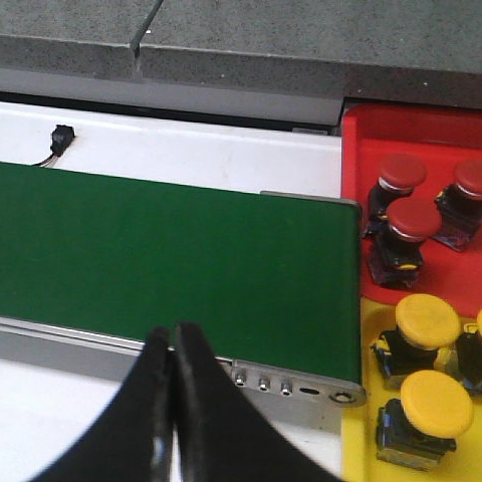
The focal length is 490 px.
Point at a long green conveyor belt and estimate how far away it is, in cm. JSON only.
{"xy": [119, 256], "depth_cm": 37.0}
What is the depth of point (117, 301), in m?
0.344
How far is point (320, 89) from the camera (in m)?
0.506
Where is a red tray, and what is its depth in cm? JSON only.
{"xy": [444, 136], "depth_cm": 51.7}
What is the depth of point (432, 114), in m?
0.504
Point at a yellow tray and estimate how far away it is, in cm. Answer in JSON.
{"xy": [470, 464], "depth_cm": 32.4}
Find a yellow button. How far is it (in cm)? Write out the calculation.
Location: (437, 406)
Opposite edges: (402, 404), (472, 404)
Span in the image = 472 - 402 = 70 px
Physical span ~ 3.7 cm
Depth = focal length * physical span / span in the image = 490 * 3.7 / 70 = 25.9 cm
